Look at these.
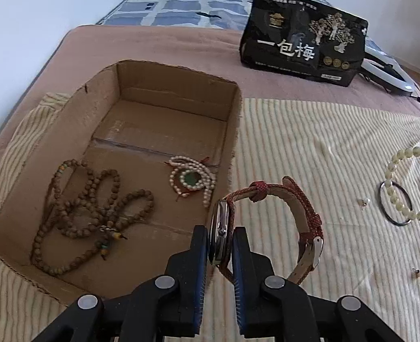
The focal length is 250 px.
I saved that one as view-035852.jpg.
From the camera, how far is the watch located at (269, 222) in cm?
about 24.3 centimetres

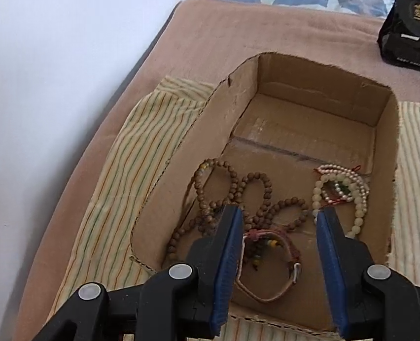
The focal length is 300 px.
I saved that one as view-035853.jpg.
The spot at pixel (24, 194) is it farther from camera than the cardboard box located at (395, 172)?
yes

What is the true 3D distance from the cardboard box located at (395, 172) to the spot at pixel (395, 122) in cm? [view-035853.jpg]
about 6.2 centimetres

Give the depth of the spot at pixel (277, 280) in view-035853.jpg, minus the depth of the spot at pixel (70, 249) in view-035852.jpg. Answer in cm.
3.8 centimetres

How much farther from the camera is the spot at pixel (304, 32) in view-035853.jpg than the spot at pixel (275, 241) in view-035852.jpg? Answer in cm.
23.6 centimetres

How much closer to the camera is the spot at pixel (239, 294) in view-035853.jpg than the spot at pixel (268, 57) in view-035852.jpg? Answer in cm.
17.3 centimetres

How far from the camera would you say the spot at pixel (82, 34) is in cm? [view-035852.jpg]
about 43.4 centimetres

